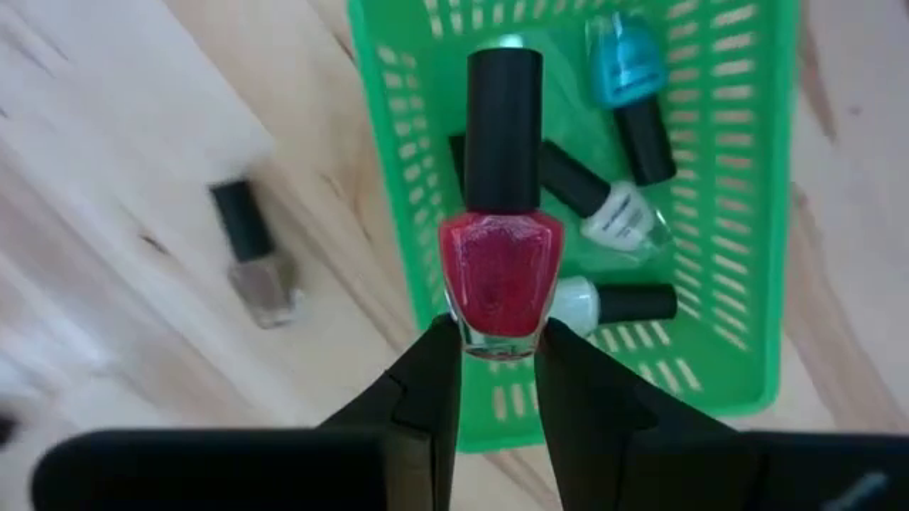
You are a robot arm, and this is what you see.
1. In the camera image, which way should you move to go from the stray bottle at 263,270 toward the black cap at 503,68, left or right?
Right
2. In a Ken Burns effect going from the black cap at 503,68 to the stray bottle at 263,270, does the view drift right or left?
Left
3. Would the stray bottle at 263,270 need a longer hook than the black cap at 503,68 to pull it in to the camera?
Yes
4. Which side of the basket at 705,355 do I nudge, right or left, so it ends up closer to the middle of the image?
Right
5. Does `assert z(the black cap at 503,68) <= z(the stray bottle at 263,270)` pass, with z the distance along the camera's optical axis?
Yes
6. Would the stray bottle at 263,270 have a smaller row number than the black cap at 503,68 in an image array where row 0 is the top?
No
